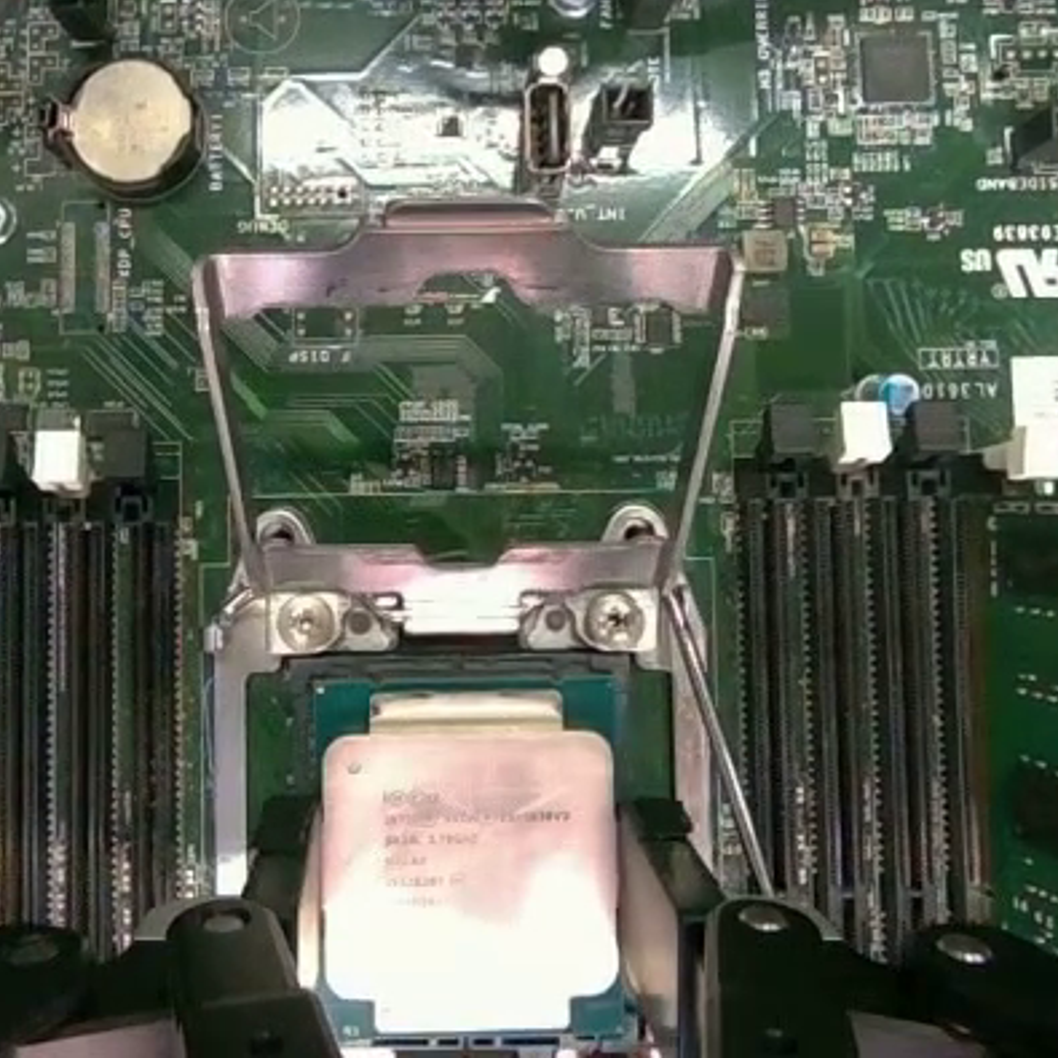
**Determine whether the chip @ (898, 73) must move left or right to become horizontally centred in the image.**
left

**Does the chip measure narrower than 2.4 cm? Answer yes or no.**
yes

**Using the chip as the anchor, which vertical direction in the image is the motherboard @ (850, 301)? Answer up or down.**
down

